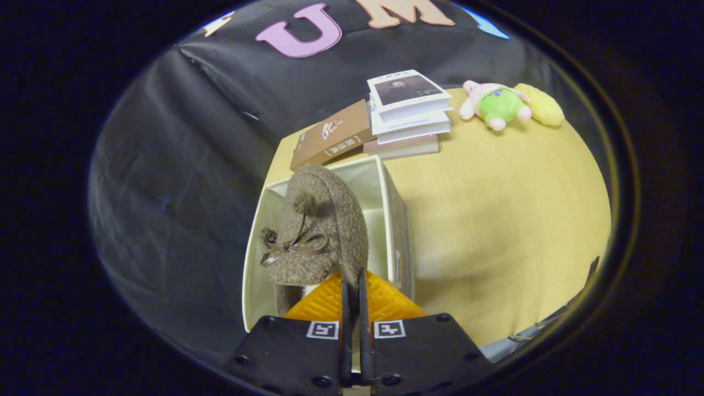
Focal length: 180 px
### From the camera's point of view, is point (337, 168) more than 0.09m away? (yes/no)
yes

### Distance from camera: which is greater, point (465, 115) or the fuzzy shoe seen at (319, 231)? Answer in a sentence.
I think point (465, 115).

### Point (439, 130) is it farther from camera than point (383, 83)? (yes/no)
no

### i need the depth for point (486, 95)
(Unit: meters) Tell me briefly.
Roughly 0.252m from the viewpoint.

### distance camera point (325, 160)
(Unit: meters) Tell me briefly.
0.457m.

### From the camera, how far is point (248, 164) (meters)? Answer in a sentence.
The depth is 0.681m.

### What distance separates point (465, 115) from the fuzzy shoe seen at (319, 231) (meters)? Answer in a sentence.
I'd say 0.461m.

